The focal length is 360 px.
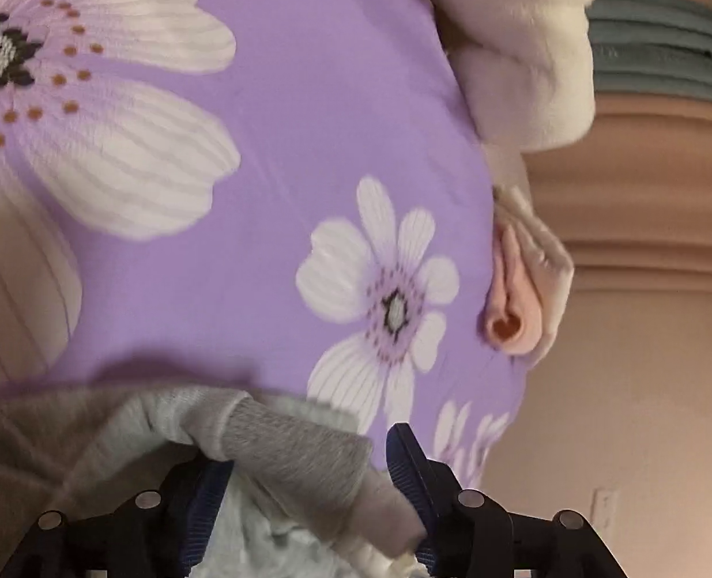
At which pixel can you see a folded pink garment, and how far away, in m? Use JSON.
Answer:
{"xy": [519, 292], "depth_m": 0.493}

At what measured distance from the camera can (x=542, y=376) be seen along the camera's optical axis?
1.25 meters

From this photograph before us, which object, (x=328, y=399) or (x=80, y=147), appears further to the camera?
(x=328, y=399)

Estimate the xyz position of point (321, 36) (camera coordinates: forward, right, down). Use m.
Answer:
(0.227, -0.020, -0.200)

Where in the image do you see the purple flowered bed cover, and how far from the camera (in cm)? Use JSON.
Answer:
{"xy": [294, 135], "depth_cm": 20.7}

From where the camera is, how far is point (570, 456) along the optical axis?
99.5 centimetres

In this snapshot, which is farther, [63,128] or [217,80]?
[217,80]

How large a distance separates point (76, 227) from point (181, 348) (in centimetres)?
6.5

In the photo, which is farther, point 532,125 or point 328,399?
point 532,125

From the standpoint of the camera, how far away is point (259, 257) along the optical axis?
0.578 feet

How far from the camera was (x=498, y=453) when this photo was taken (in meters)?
1.12

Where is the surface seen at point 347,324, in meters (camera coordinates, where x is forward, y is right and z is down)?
(0.251, -0.006, 0.025)

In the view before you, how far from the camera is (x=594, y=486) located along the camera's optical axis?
87.9cm

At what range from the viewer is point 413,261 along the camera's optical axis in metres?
0.36

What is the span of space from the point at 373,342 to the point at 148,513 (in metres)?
0.23

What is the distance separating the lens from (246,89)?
171mm

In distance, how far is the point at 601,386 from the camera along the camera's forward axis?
43.78 inches

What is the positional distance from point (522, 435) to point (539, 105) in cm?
118.3

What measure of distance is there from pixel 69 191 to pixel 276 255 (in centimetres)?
11.3
